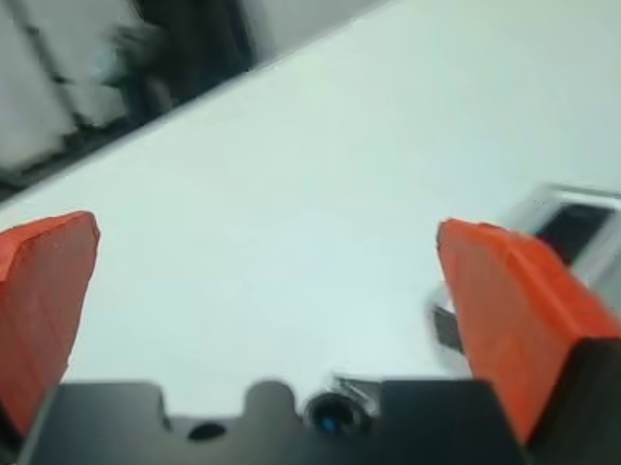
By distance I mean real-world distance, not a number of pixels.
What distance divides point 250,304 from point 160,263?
104 millimetres

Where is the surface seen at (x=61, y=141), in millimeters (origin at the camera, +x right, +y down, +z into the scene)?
(-1572, -579, 3050)

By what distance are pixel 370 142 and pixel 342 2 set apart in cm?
234.7

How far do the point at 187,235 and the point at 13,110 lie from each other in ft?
10.107

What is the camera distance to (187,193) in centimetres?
44.9

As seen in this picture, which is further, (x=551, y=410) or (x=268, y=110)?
(x=268, y=110)

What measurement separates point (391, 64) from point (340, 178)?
25.6 cm

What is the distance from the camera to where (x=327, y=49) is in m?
0.728

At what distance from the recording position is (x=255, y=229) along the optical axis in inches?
14.12

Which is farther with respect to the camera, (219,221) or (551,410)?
(219,221)

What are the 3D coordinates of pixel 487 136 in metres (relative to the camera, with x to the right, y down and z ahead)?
(0.129, -0.069, 0.378)

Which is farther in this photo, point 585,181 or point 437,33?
point 437,33

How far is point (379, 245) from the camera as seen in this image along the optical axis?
0.302m

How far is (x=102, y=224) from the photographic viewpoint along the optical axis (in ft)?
1.465

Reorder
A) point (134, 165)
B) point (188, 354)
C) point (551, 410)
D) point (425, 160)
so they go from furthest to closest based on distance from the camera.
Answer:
point (134, 165)
point (425, 160)
point (188, 354)
point (551, 410)

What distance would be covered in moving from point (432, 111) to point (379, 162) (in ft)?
0.288

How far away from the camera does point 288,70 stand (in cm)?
70.0

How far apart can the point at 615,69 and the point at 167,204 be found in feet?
1.253

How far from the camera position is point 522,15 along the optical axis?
0.599 meters

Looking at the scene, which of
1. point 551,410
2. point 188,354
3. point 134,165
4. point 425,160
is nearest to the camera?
point 551,410

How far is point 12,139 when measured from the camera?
291.9 cm

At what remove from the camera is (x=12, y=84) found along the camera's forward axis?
281.2 cm

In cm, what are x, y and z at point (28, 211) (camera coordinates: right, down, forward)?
(-32.1, -2.5, 54.2)
